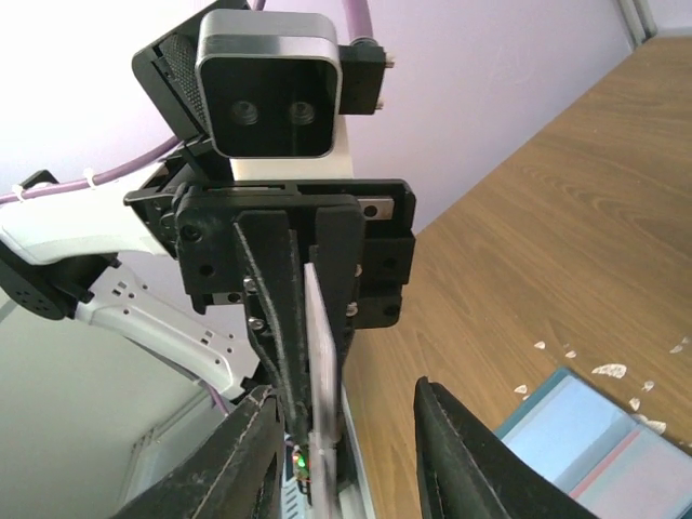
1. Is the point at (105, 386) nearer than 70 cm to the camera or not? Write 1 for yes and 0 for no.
0
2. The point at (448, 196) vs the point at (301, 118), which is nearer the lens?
The point at (301, 118)
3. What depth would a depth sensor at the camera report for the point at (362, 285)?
20.1 cm
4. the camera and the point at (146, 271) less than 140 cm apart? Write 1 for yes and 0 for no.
1
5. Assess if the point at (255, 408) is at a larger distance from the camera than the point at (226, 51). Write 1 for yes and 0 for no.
0
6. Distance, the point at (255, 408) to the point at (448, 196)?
74.7 cm
